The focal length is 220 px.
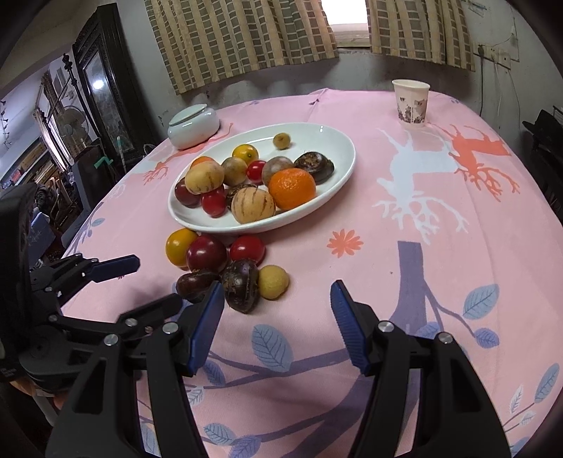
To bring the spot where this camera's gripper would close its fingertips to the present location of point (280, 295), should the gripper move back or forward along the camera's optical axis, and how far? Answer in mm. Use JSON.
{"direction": "forward", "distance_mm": 45}

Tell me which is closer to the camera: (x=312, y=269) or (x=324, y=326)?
(x=324, y=326)

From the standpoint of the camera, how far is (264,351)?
0.475 feet

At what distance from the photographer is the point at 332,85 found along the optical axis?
83.8cm

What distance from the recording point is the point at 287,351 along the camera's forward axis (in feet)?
0.463

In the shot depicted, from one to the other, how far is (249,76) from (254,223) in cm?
108.5

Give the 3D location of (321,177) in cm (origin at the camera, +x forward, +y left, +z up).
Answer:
(23.8, -4.8, 6.0)

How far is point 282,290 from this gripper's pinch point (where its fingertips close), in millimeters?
39

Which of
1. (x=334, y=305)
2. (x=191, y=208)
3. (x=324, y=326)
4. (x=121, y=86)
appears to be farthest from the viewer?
(x=121, y=86)

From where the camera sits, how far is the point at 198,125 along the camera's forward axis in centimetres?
44.5

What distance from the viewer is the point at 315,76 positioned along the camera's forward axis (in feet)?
2.718

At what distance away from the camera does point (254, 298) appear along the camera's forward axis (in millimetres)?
158

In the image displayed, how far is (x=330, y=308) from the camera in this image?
0.156 m

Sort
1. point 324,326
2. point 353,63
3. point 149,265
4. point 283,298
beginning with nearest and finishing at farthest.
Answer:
1. point 324,326
2. point 283,298
3. point 149,265
4. point 353,63

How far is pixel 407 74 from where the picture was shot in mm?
651

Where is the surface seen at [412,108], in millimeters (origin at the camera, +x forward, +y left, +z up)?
(280, -234, 212)

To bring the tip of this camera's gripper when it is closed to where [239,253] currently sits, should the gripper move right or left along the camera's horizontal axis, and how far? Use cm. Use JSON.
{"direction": "left", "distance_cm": 3.6}

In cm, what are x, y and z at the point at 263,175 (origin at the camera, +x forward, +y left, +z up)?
(24.2, 1.7, 6.2)

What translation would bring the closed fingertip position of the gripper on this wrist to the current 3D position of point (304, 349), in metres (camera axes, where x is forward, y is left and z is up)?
(0.010, -0.017, -0.050)

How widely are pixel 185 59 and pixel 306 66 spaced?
0.665m

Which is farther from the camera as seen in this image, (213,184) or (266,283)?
(213,184)

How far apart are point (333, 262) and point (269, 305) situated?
6.6 cm

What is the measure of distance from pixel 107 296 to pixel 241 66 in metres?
1.111

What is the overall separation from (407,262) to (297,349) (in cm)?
11.6

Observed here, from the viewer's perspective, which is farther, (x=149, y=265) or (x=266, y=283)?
(x=149, y=265)

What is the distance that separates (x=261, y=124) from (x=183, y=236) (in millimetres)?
334

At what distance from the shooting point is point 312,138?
0.315 m
